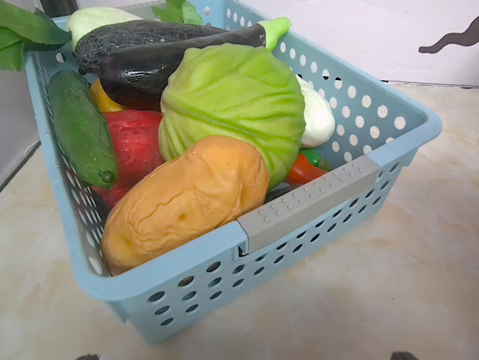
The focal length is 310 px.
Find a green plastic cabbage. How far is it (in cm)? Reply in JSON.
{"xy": [232, 94], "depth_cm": 17.6}
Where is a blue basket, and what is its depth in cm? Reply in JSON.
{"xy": [192, 288], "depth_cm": 15.2}
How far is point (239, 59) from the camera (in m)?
0.182
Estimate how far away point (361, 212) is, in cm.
22.2
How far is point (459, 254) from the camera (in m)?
0.224
